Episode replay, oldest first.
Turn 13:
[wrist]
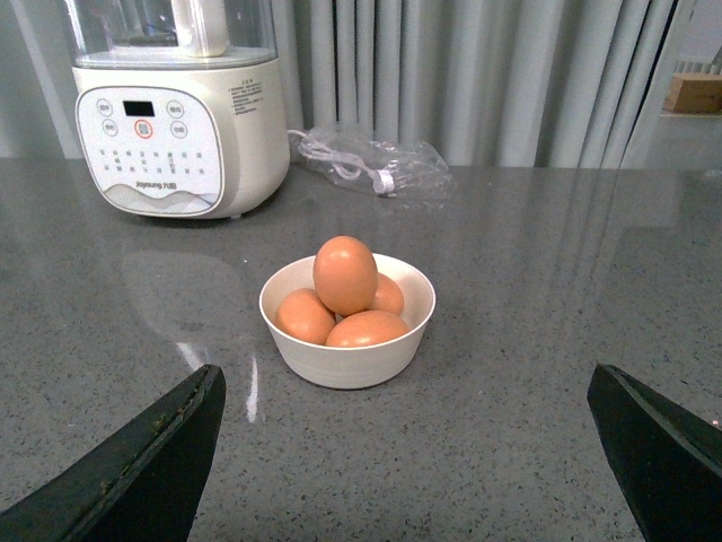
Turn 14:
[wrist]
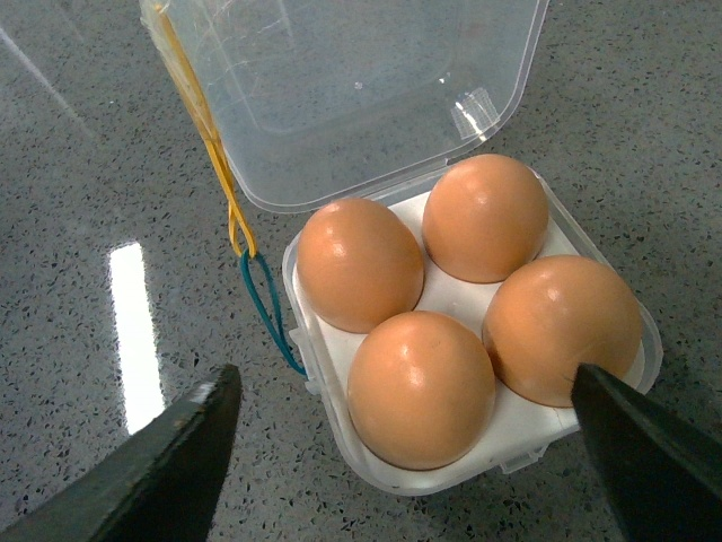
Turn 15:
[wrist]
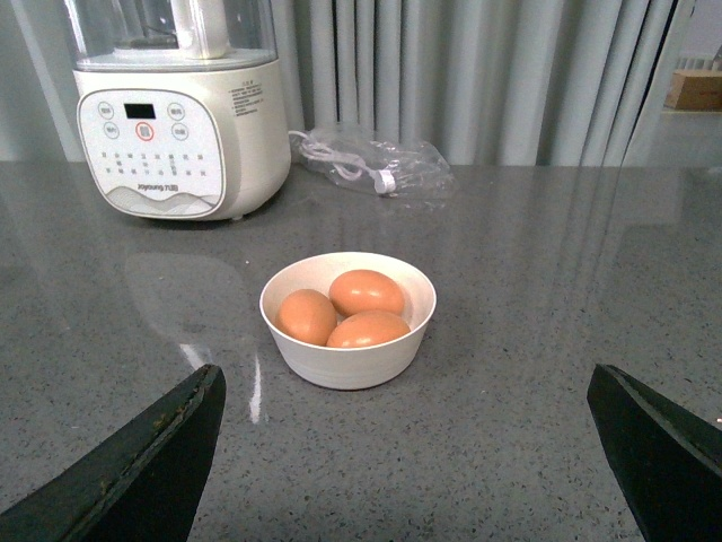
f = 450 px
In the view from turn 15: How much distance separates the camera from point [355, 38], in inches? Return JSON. {"answer_in": 24.8}
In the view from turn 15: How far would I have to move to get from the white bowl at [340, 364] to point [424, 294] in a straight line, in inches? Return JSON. {"answer_in": 3.3}
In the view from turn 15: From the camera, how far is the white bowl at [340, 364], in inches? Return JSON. {"answer_in": 10.7}
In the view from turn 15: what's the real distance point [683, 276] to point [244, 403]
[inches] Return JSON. {"answer_in": 15.9}
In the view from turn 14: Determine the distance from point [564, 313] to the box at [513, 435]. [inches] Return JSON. {"answer_in": 1.5}
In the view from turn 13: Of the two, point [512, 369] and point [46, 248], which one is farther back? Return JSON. {"answer": "point [46, 248]"}
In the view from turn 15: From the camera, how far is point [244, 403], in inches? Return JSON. {"answer_in": 11.2}
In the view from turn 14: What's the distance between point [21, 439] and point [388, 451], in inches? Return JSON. {"answer_in": 6.2}
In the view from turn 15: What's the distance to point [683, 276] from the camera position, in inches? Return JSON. {"answer_in": 16.3}
